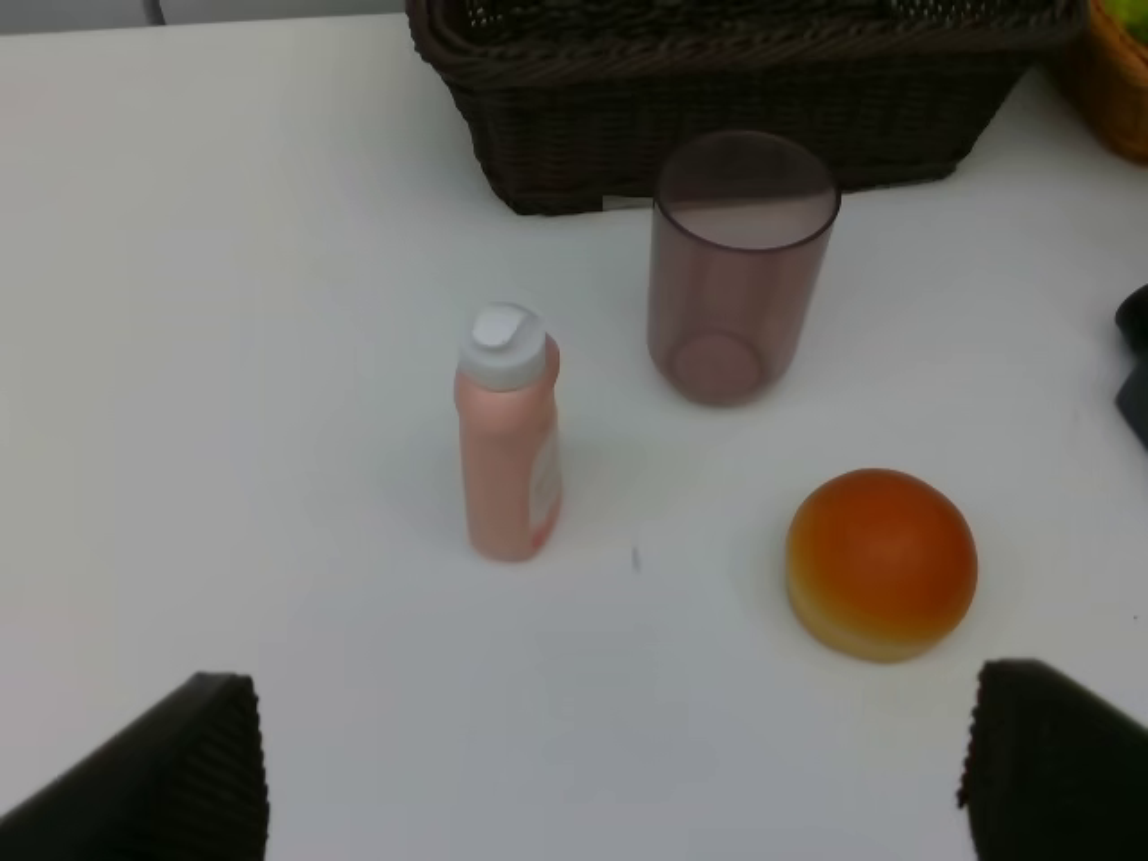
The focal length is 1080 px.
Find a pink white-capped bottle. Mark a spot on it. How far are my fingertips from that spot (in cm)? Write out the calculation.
Where the fingertips would meet: at (613, 703), depth ≈ 12.4 cm
Pink white-capped bottle: at (506, 440), depth ≈ 35.2 cm
Forward = object depth - fingertip depth = 35.2 - 12.4 = 22.8 cm
Right of the fingertips ≈ -2.8 cm
Down from the fingertips ≈ -2.9 cm
Total distance = sqrt(forward^2 + right^2 + down^2) = sqrt(22.8^2 + (-2.8)^2 + (-2.9)^2) = 23.2 cm
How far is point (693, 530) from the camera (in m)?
0.43
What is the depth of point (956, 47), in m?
0.46
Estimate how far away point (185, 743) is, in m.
0.10
